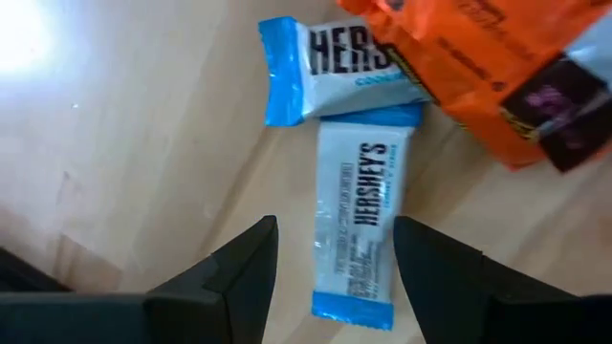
**In order to align with the orange candy near <478, 57>, should the arm translate left or right?**
Right, judging by the image.

**How far is the orange candy near <478, 57> from the tool's pointing line, up or down, in the wrist camera image?**
A correction of 0.06 m up.

**Tell me if the tool tip is pointed at the blue-and-white candy near <359, 225> with no more than 0.02 m of miss. Reply YES or NO.**
YES

